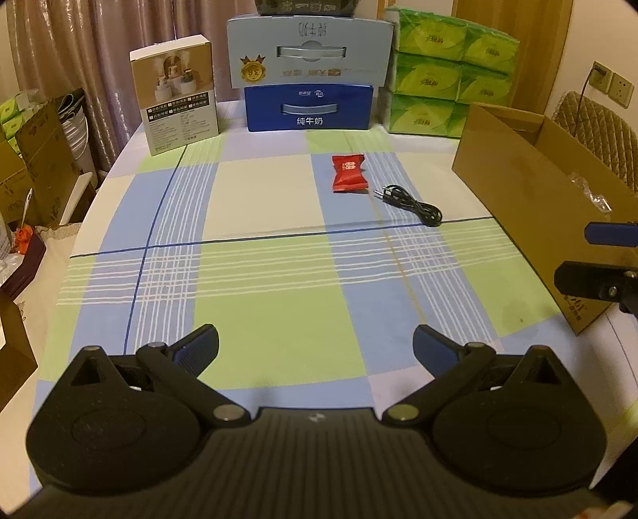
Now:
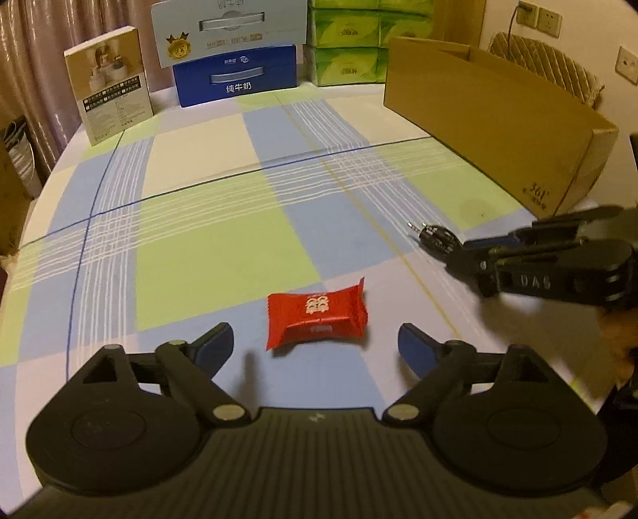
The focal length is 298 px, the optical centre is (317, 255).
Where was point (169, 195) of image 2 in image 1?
[231, 244]
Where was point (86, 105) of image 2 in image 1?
[149, 114]
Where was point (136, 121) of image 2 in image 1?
[200, 138]
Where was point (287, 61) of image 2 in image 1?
[362, 102]
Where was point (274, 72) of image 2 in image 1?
[347, 112]
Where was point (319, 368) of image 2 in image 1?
hidden
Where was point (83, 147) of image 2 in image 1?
[142, 154]
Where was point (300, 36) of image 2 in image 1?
[378, 78]
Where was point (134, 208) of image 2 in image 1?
[194, 250]
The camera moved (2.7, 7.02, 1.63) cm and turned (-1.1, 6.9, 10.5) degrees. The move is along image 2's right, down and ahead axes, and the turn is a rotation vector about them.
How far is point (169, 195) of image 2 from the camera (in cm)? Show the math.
Match in image 1: (231, 244)
Lens distortion: too large to triangulate
Depth by eye ≈ 29.8 cm
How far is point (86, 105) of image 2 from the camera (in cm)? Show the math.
Match in image 1: (149, 114)
Lens distortion: too large to triangulate
Depth by eye ≈ 33.6 cm
